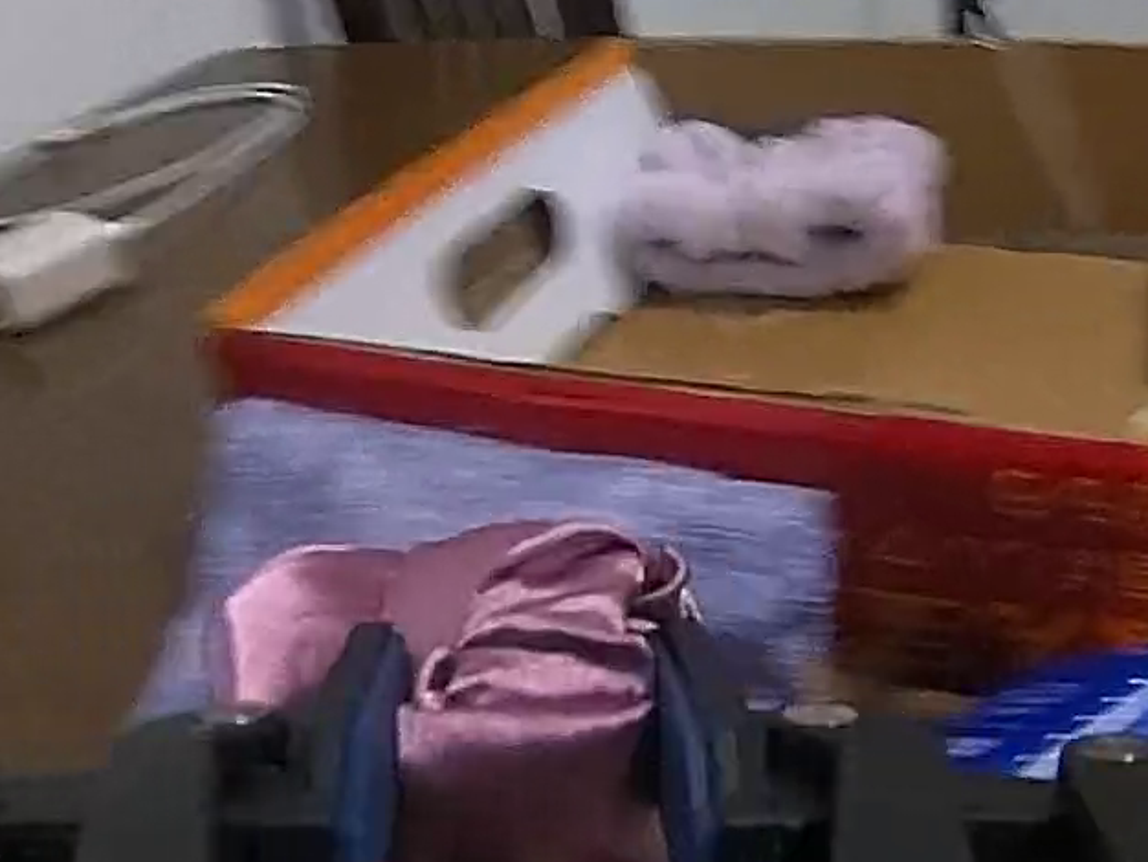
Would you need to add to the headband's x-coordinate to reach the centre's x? no
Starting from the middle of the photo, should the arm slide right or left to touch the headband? right
